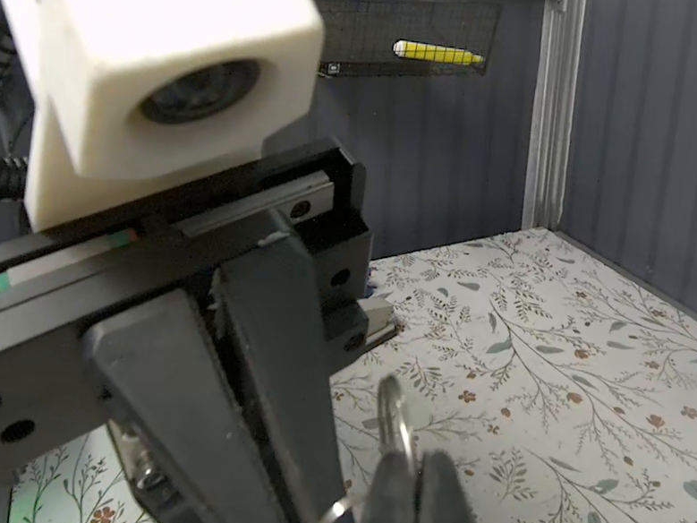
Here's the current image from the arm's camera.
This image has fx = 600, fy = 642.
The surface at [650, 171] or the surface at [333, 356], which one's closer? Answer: The surface at [333, 356].
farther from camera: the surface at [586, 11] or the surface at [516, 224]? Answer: The surface at [516, 224].
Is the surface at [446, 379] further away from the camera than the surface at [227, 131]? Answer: Yes.
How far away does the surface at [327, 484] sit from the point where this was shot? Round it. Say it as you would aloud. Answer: Five inches.
